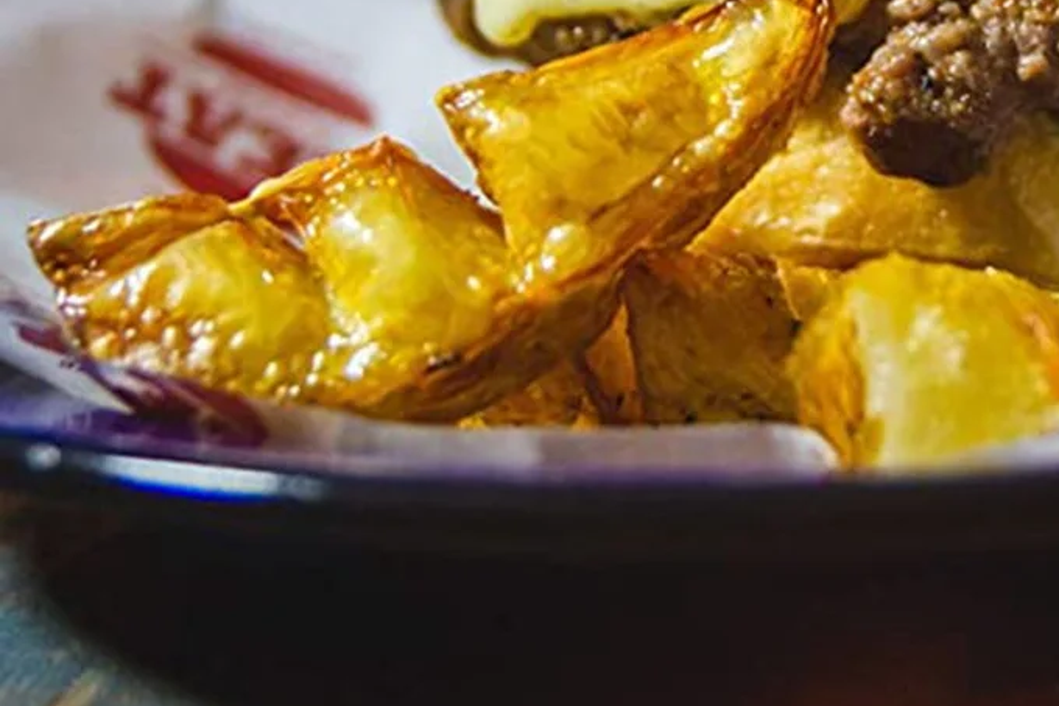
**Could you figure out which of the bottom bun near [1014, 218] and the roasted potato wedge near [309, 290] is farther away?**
bottom bun

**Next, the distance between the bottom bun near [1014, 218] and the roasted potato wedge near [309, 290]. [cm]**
9.2

